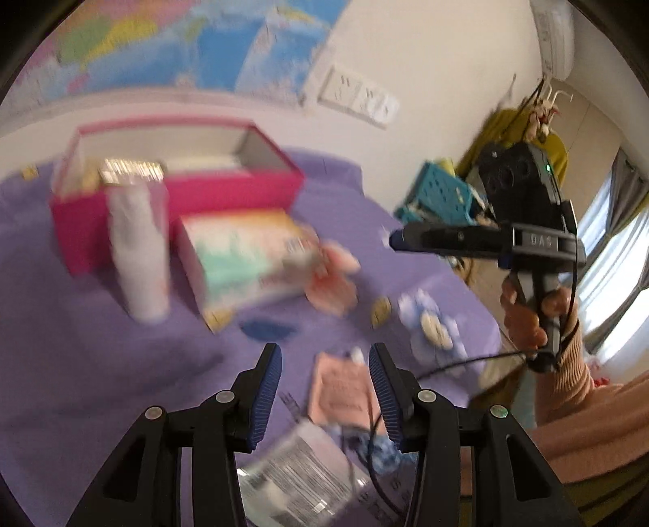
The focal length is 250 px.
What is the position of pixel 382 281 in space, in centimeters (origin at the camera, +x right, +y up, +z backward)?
(8.3, 0.5, -35.9)

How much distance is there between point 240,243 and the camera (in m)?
0.208

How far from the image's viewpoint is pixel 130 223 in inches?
4.61

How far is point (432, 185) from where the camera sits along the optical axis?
83.0 centimetres

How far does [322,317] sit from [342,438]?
5.06 inches

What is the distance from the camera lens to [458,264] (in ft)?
3.454

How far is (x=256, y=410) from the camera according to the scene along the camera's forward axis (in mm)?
75

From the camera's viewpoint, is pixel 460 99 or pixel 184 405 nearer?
pixel 184 405

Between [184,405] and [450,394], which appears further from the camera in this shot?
[450,394]

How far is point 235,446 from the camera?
0.063 metres

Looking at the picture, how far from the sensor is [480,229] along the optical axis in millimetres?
137

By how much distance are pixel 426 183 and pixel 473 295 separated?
1.824 feet

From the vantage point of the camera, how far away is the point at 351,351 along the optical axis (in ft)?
0.820

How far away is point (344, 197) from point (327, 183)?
57 mm

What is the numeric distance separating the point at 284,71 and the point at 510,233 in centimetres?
44.0

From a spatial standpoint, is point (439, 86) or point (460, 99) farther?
point (460, 99)

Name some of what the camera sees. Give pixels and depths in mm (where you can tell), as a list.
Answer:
- pink soft pack [343, 389]: 201 mm
- purple bedspread [81, 365]

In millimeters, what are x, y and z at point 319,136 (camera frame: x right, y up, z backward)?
(-13, 332, -486)
